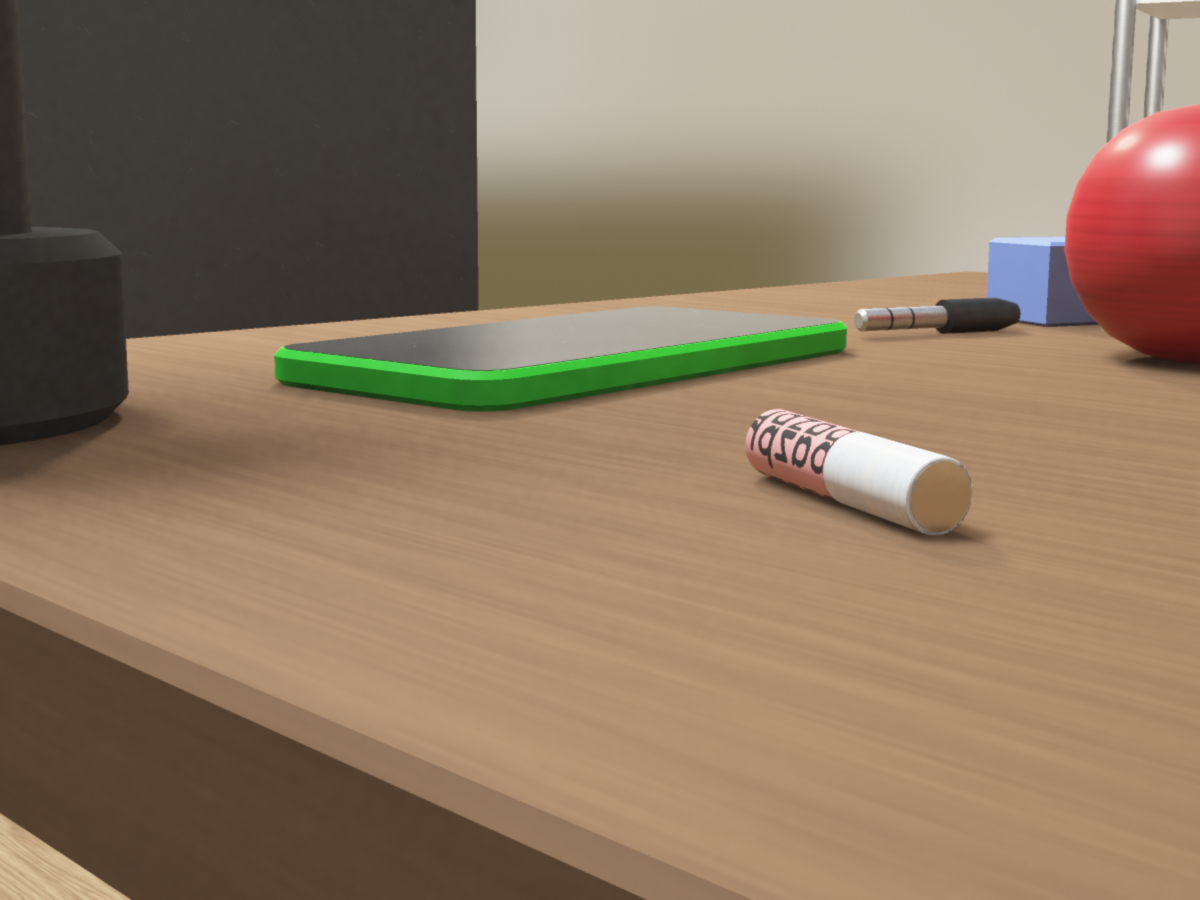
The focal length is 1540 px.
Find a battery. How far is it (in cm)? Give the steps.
Position in the image: (862, 471)
Endpoints: (847, 504), (870, 435)
Apparent size = sqrt((870 - 847)^2 + (504 - 435)^2) = 73 px
Real size: about 1.0 cm
Distance = focal length * real size / apparent size = 1540 * 1.0 / 73 = 21.1 cm
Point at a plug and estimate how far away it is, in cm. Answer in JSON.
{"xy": [943, 316], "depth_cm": 44.7}
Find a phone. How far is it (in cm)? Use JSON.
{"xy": [553, 356], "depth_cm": 32.4}
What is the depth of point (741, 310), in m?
0.524
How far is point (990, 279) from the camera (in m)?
0.494
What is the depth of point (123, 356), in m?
0.290
